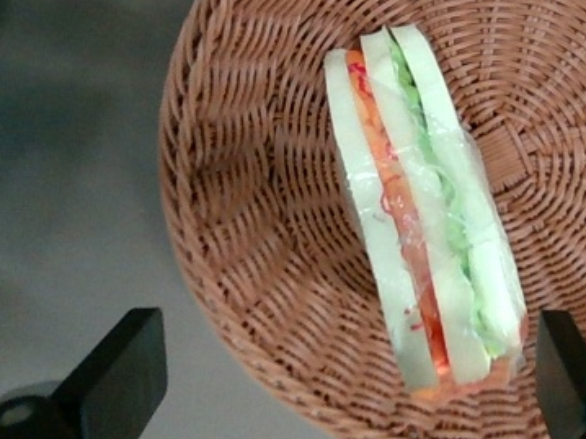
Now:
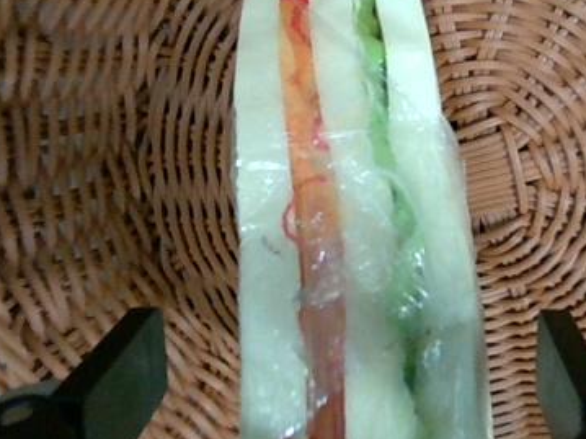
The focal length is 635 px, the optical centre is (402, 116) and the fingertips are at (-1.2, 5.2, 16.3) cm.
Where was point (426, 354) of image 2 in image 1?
[472, 257]
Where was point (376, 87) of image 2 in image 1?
[418, 117]
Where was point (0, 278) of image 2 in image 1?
[215, 274]
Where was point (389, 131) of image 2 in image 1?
[430, 141]
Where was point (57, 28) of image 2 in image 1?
[218, 116]
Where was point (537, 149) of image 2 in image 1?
[530, 130]
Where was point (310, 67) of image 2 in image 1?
[377, 112]
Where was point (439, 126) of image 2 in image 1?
[459, 132]
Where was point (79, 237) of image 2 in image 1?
[250, 242]
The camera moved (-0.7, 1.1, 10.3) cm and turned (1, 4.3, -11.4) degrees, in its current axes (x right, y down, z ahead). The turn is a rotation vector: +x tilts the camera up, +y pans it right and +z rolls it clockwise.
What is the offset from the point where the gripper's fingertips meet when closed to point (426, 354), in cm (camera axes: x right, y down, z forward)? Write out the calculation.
Match in image 1: (472, 257)
Lens distortion: small
Without the rotation = (472, 257) rotated by (-1, -4.3, 11.4) degrees = (394, 274)
Disparity in y = 274 - 354 = -80 px
Pixels from centre = 274 - 116 = 158 px
Depth = (focal length * move down - pixels from centre * move ahead) / disparity = (635 * 1.1 - 158 * 10.3) / (-80) = (698.5 - 1627.4) / (-80) = -928.9 / (-80) = 11.6 cm
Right of the camera = (x - centre x) * depth / focal length = (426 - 402) * 11.6 / 635 = 0.4 cm
Down from the camera = (y - centre y) * depth / focal length = (354 - 116) * 11.6 / 635 = 4.3 cm
From the fingertips = (right, down, depth) - fingertips = (0.4, 4.3, 11.6) - (-1.2, 5.2, 16.3) = (1.6, -0.9, -4.7) cm
Between the fingers? maybe
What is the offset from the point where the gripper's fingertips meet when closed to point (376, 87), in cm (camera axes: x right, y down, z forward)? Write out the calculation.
Match in image 1: (418, 117)
Lens distortion: small
Without the rotation = (418, 117) rotated by (-1, -4.3, 11.4) degrees = (369, 126)
Disparity in y = 126 - 87 = 39 px
Pixels from centre = 126 - 116 = 10 px
Depth = (focal length * move down - pixels from centre * move ahead) / disparity = (635 * 1.1 - 10 * 10.3) / 39 = (698.5 - 103) / 39 = 595.5 / 39 = 15.3 cm
Right of the camera = (x - centre x) * depth / focal length = (376 - 402) * 15.3 / 635 = -0.6 cm
Down from the camera = (y - centre y) * depth / focal length = (87 - 116) * 15.3 / 635 = -0.7 cm
From the fingertips = (right, down, depth) - fingertips = (-0.6, -0.7, 15.3) - (-1.2, 5.2, 16.3) = (0.6, -5.9, -1.0) cm
Between the fingers? no
